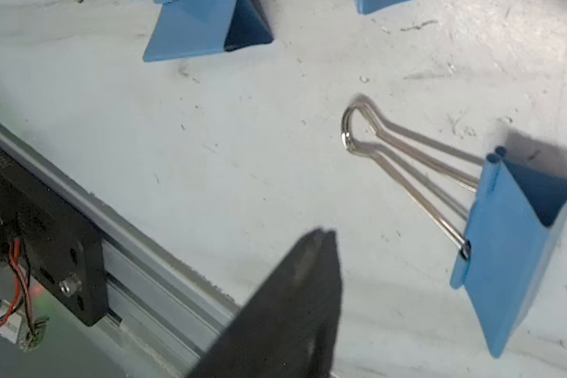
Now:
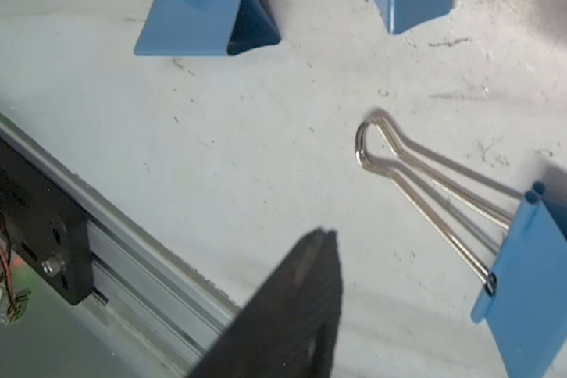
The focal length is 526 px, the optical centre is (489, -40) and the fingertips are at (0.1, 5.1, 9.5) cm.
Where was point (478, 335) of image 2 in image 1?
[459, 305]
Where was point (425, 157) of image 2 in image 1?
[403, 136]
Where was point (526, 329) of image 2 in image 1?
[498, 289]
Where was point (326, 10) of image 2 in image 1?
[311, 7]
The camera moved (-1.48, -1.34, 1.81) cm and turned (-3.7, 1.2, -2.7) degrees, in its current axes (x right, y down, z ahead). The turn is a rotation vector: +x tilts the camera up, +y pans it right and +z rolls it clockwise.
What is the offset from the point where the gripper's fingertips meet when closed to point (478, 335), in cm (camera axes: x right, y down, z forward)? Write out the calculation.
Match in image 1: (459, 305)
Lens distortion: small
Without the rotation = (459, 305) rotated by (3.7, -1.2, 2.7) degrees = (434, 257)
Disparity in y = 257 - 335 = -78 px
Pixels from centre = 257 - (-40) = 297 px
Depth = (focal length * move down - pixels from centre * move ahead) / disparity = (526 * (-1.34) - 297 * 1.81) / (-78) = (-704.84 - 537.57) / (-78) = -1242.41 / (-78) = 15.9 cm
Right of the camera ~ -0.3 cm
Down from the camera ~ 10.6 cm
Offset = (right, down, depth) - fingertips = (-0.3, 10.6, 15.9) - (0.1, 5.1, 9.5) = (-0.4, 5.5, 6.4) cm
If I closed now, would that point be between the fingertips? no
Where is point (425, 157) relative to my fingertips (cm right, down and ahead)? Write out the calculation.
Match in image 1: (403, 136)
Lens distortion: small
Without the rotation = (403, 136) rotated by (3.7, -1.2, 2.7) degrees = (386, 95)
Disparity in y = 95 - 157 = -62 px
Pixels from centre = 95 - (-40) = 135 px
Depth = (focal length * move down - pixels from centre * move ahead) / disparity = (526 * (-1.34) - 135 * 1.81) / (-62) = (-704.84 - 244.35) / (-62) = -949.19 / (-62) = 15.3 cm
Right of the camera ~ -1.9 cm
Down from the camera ~ 5.3 cm
Offset = (right, down, depth) - fingertips = (-1.9, 5.3, 15.3) - (0.1, 5.1, 9.5) = (-2.0, 0.2, 5.8) cm
If I closed now, would that point be between the fingertips? no
